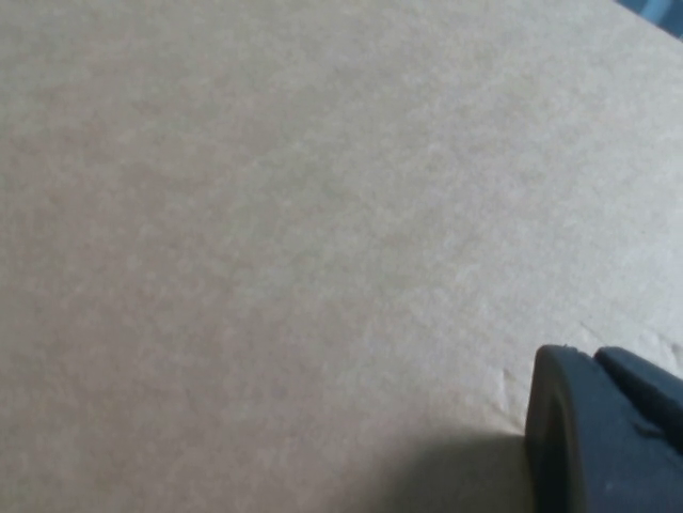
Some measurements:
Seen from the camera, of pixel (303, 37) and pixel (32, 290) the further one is pixel (303, 37).
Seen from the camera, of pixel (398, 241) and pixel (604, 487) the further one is pixel (398, 241).
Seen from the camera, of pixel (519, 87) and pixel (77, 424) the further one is pixel (519, 87).
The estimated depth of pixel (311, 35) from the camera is 10.4 inches.
